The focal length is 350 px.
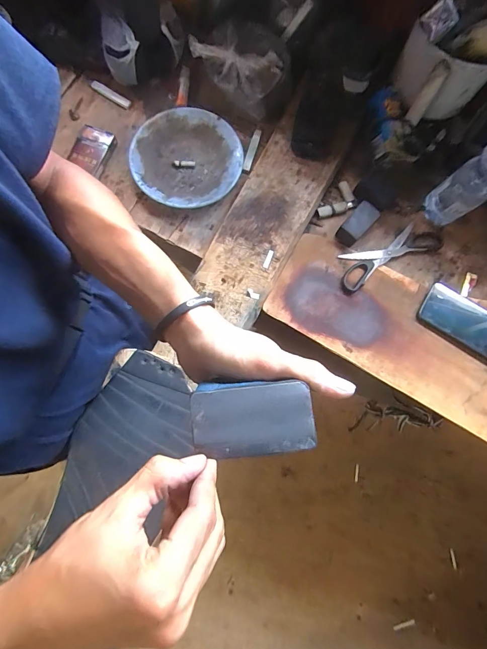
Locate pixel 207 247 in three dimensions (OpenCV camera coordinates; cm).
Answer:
(-6.3, -13.4, 61.4)

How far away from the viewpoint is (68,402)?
18.06 inches

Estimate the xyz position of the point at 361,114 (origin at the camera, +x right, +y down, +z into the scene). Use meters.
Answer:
(0.205, -0.365, 0.614)

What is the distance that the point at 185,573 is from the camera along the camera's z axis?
183 mm

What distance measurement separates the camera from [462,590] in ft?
4.069

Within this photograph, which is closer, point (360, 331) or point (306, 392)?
point (306, 392)

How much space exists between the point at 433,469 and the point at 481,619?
0.519 meters

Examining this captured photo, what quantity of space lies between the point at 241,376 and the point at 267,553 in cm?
125.2

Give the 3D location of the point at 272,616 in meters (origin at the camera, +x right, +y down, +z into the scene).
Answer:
(0.100, 1.008, 1.220)

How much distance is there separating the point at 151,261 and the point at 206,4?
2.020 ft

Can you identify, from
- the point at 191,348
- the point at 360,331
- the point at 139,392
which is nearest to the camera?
the point at 191,348

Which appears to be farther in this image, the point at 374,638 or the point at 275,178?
the point at 374,638

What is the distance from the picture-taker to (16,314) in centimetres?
32.1

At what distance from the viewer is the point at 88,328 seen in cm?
47.1

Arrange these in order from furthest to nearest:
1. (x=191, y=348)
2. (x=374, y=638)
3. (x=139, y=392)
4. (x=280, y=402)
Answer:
(x=374, y=638), (x=139, y=392), (x=191, y=348), (x=280, y=402)

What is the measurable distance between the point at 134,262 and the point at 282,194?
0.388 metres

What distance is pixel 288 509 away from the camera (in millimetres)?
1292

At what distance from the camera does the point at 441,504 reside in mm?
1274

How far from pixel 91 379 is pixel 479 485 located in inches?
57.35

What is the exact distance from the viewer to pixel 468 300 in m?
0.624

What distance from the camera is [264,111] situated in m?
0.631

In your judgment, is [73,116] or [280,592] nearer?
[73,116]

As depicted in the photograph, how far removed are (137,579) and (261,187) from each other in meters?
0.585
